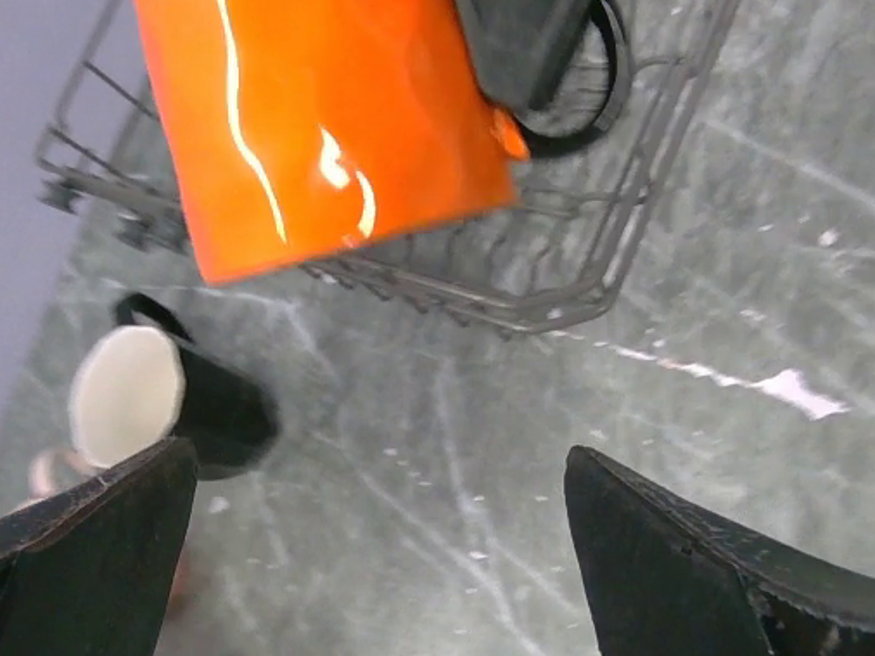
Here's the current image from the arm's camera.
After giving the photo a quarter turn to the left, is the gripper above or below the black cup? above
If you covered the half of the photo that doesn't show the black cup, which half would stay visible, right or left? left
Ranking the objects by how close they appear to the image's bottom edge, closest first, does the orange mug rank above the black cup? no
Using a depth slice that isolates whichever of the black cup and the orange mug is nearer, would the slice exclude the orange mug? no
